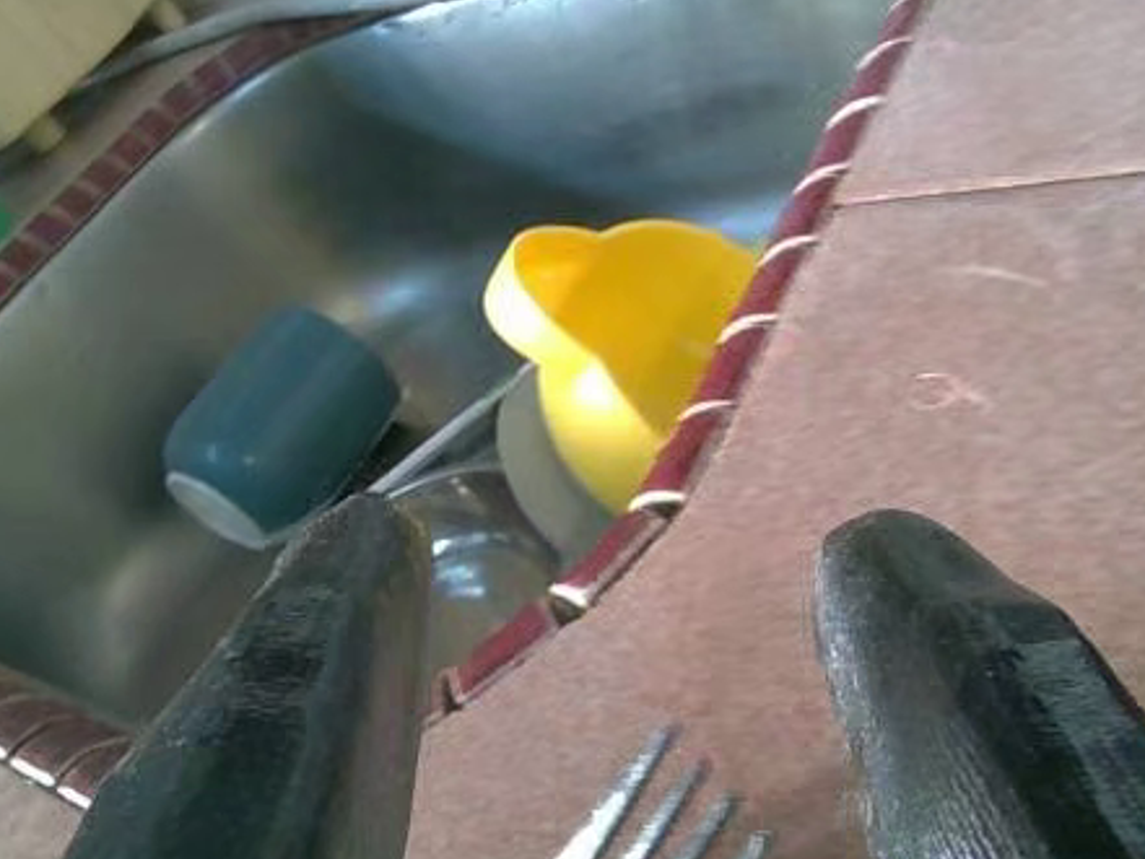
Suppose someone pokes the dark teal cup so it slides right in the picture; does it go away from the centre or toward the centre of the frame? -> Toward the centre.
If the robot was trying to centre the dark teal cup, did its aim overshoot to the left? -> No.
